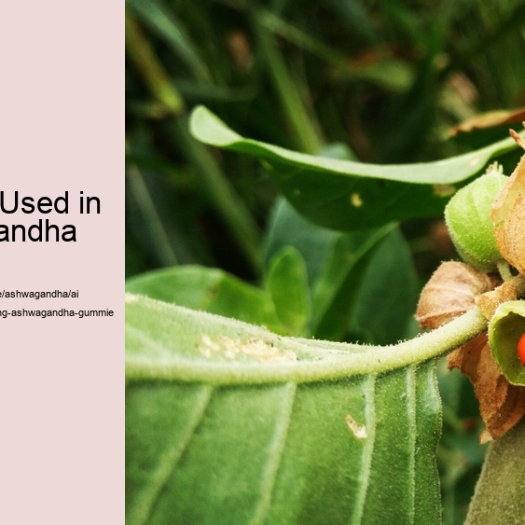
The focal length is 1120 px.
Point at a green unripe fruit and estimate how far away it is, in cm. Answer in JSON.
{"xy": [476, 221], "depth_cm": 13.5}
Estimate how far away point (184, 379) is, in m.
0.12
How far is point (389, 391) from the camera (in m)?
0.13
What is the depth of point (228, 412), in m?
0.13
